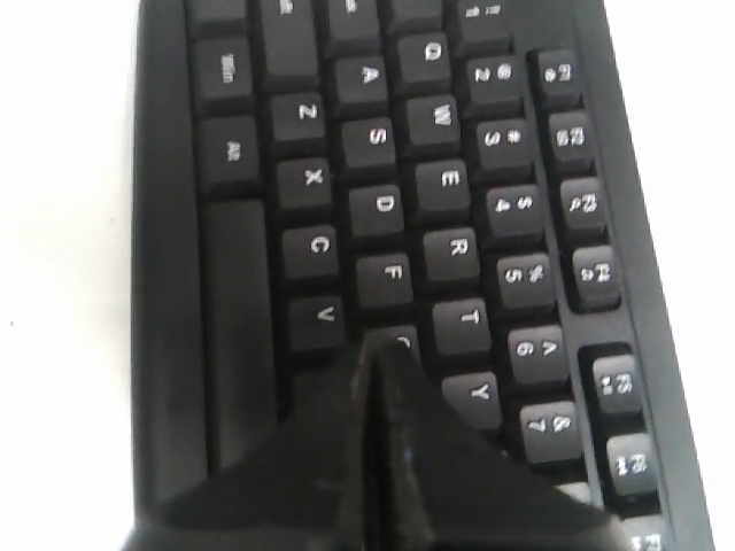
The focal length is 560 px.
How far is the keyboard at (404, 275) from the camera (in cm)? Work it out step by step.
Real size ≈ 14.4 cm
Edge pixels: (133, 275), (657, 275)
Apparent size = 657 - 133 = 524 px
Distance = focal length * real size / apparent size = 560 * 14.4 / 524 = 15.4 cm
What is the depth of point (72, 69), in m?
0.180
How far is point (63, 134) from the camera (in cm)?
17.6
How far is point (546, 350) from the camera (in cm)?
14.9
